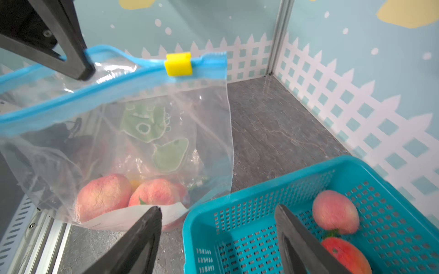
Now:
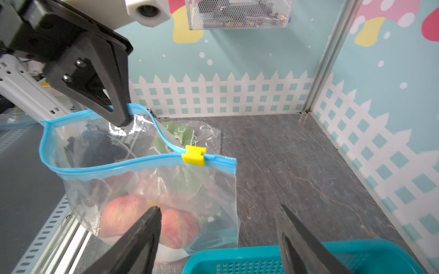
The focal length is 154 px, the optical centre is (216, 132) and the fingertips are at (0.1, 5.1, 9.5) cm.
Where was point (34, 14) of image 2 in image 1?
out of view
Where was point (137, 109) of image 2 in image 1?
[99, 54]
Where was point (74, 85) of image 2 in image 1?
[2, 27]
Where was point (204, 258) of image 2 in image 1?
[202, 210]
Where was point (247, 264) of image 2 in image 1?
[242, 205]
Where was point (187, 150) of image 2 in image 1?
[169, 59]
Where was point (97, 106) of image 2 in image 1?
[42, 55]
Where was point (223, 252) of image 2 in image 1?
[218, 201]
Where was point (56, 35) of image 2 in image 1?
out of view
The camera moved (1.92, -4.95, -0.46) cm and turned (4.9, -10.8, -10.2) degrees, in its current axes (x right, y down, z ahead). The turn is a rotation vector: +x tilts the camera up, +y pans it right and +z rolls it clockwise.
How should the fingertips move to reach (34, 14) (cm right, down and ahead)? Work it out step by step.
Same point in image 1: out of view, so can't triangulate
Depth by eye ≈ 11.8 cm
Right of the camera ≈ -14.0 cm
Down from the camera ≈ -8.5 cm
From the fingertips = (right, down, depth) - fingertips = (-14.0, -8.5, 11.8) - (0.1, 5.1, 9.5) = (-14.1, -13.6, 2.3) cm
Between the fingers? no
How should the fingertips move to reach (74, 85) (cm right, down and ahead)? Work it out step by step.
Same point in image 1: (2, 27)
Lens distortion: small, but non-square pixels can throw off triangulation
Depth by eye ≈ 15.8 cm
Right of the camera ≈ -14.6 cm
Down from the camera ≈ -4.5 cm
From the fingertips = (right, down, depth) - fingertips = (-14.6, -4.5, 15.8) - (0.1, 5.1, 9.5) = (-14.7, -9.6, 6.3) cm
Between the fingers? no
